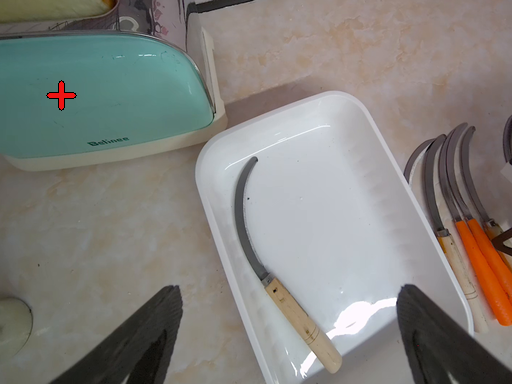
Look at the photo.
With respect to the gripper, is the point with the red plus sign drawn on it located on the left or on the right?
Left.
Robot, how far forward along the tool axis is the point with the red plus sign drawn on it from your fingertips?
14.7 cm.
